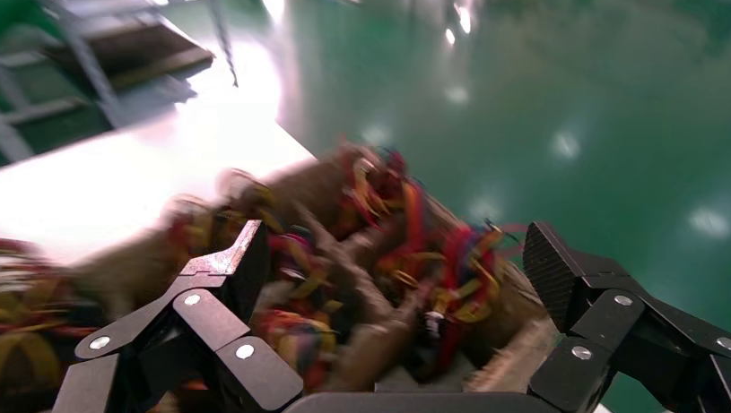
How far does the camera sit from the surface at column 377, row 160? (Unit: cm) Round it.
39cm

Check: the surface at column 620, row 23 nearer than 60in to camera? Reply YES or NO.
NO

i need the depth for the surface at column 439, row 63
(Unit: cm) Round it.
235cm

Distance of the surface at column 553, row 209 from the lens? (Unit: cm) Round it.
150cm

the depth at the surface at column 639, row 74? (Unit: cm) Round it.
219cm

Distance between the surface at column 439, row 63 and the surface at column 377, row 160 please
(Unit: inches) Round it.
85in

